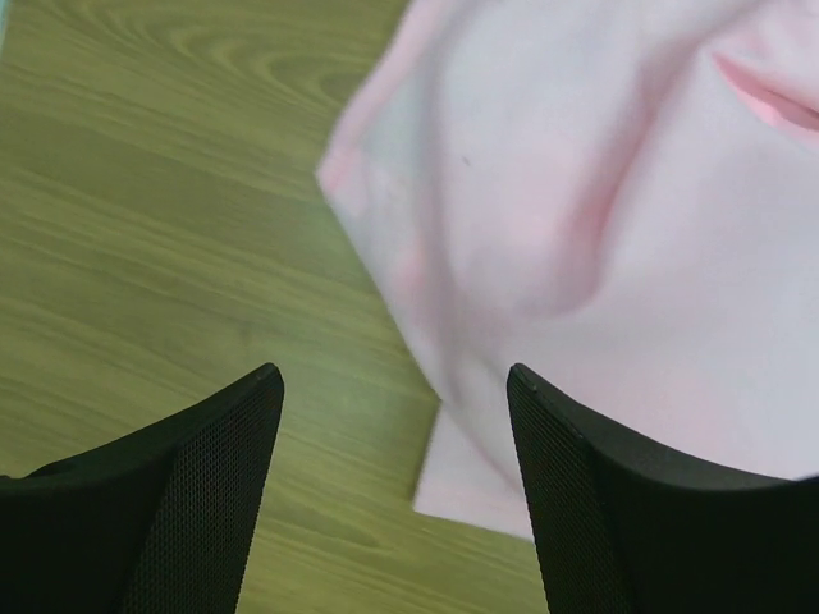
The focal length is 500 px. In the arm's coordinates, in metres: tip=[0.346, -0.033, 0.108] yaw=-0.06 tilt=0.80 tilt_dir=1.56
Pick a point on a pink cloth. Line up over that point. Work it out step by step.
Pink cloth: pixel (570, 186)
Spot straight below the gripper: (410, 336)
Gap right in the picture ≈ 0.076 m
Gap up in the picture ≈ 0.071 m
Picture right, in the arm's axes = (cos(yaw), sin(yaw)) = (cos(-0.06), sin(-0.06)) = (0.998, -0.060)
Picture up, in the arm's axes = (-sin(yaw), cos(yaw)) = (0.060, 0.998)
Move = gap right * picture right + gap up * picture up = 0.076 * (0.998, -0.060) + 0.071 * (0.060, 0.998) = (0.080, 0.066) m
Goal = tip + move = (0.346, -0.033) + (0.080, 0.066) = (0.426, 0.033) m
Length of the move = sqrt(0.080^2 + 0.066^2) = 0.104 m
Already lined up (within 0.02 m)? 0.104 >= 0.02, so no
